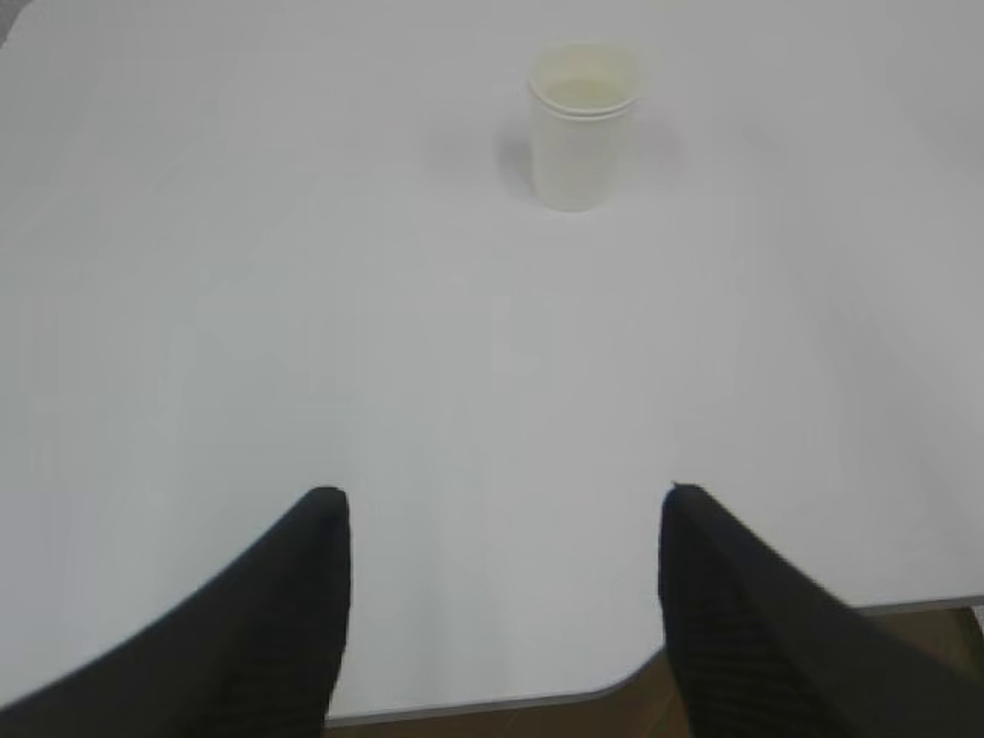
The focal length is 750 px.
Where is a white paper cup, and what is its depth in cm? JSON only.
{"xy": [581, 83], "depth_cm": 47.5}
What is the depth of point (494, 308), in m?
0.442
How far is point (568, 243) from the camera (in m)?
0.478
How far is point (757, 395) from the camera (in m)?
0.409
